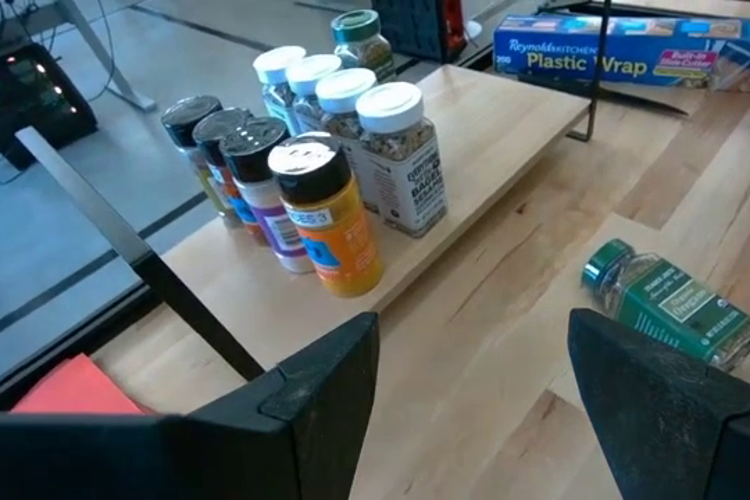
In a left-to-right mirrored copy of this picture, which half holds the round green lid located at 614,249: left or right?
left
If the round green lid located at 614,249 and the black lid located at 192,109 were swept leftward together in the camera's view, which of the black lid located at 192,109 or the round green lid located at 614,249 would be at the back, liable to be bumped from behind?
the round green lid
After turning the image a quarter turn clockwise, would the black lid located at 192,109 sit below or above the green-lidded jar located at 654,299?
above
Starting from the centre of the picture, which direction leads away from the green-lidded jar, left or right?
left
